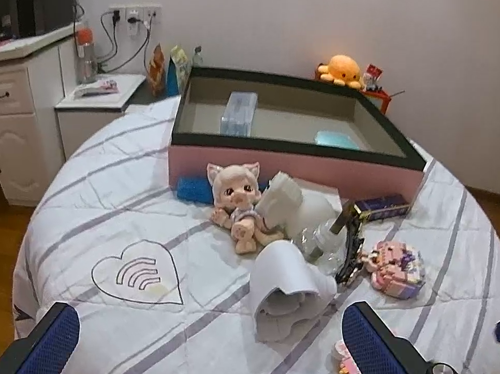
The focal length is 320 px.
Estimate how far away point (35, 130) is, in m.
1.05
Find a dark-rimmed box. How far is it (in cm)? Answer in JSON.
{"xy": [294, 109], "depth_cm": 48.6}
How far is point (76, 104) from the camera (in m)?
1.15
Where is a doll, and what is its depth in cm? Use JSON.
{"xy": [236, 193], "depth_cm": 24.4}
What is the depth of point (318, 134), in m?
0.34
